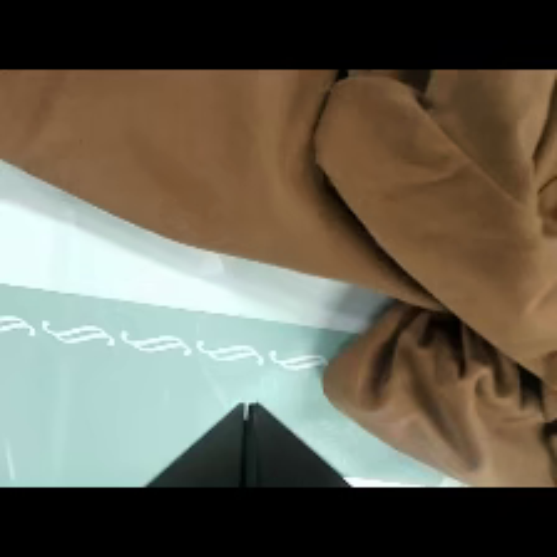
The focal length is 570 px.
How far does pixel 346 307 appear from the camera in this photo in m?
0.290

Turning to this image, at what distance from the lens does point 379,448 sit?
32.6 centimetres

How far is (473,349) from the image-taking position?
0.989 feet

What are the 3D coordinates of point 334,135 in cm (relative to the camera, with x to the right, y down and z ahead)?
(4.1, -7.7, 25.2)

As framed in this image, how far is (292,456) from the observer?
0.148 metres

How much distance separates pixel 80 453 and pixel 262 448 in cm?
17.5

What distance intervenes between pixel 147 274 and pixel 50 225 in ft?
0.159

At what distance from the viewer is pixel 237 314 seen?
28.3cm

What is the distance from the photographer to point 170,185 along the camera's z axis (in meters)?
0.251

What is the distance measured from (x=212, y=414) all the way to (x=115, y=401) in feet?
0.166

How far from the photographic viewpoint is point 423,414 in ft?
1.007

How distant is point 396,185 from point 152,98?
114mm

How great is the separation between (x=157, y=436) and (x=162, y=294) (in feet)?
0.265

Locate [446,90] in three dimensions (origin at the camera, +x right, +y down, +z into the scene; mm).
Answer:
(89, -95, 249)

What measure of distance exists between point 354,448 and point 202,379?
0.326 feet

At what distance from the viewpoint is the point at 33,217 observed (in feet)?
0.830

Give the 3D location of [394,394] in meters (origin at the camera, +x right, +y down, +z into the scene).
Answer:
(0.080, 0.045, 0.300)

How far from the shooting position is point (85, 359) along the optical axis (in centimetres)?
28.0
